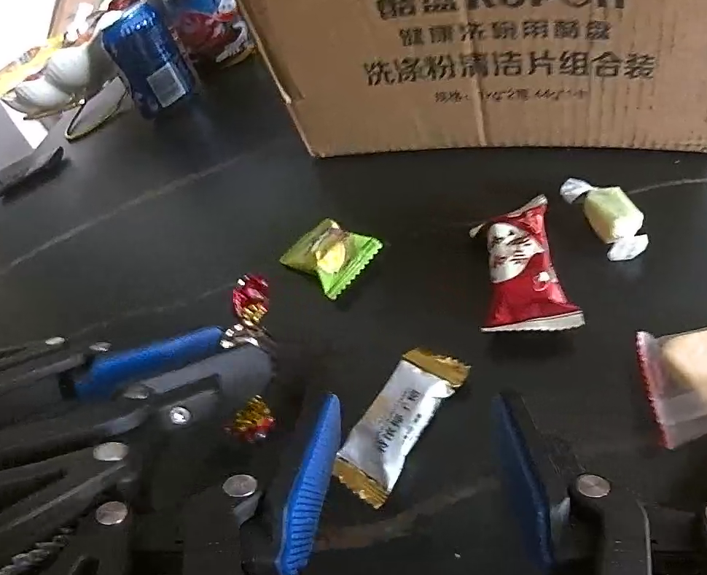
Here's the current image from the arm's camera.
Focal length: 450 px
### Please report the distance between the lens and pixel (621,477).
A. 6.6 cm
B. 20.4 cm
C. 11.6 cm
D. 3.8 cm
C.

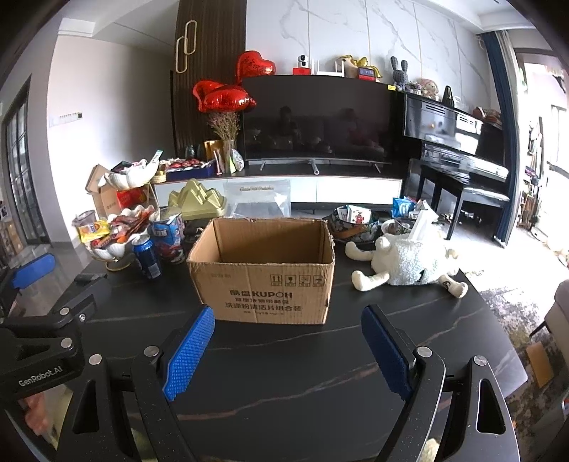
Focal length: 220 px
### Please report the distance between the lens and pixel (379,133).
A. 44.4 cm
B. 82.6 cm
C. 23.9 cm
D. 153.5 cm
D.

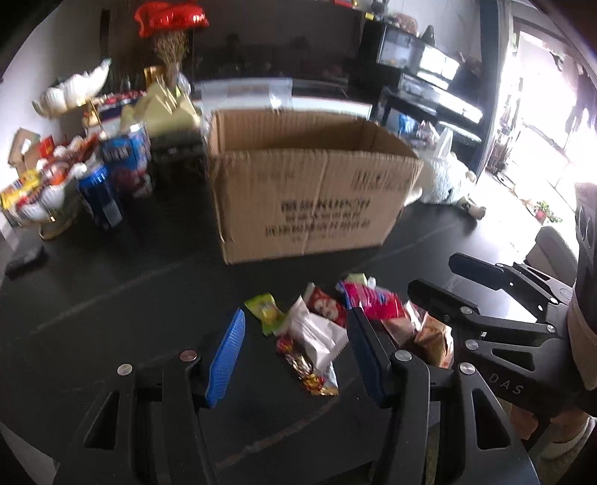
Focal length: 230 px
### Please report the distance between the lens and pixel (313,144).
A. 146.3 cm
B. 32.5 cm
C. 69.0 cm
B.

